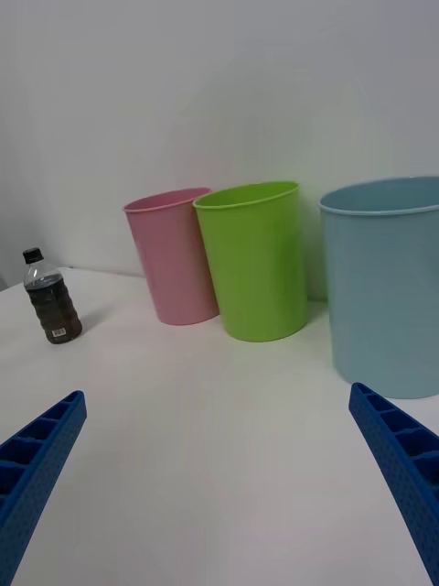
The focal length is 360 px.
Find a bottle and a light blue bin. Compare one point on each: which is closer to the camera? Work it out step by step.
Bottle: pixel (51, 298), depth ≈ 62.7 cm
Light blue bin: pixel (389, 285), depth ≈ 33.5 cm
Compare the depths: 33.5 < 62.7
Closer: light blue bin
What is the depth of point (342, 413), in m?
0.395
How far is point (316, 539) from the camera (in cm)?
29.3
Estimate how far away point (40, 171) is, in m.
0.941
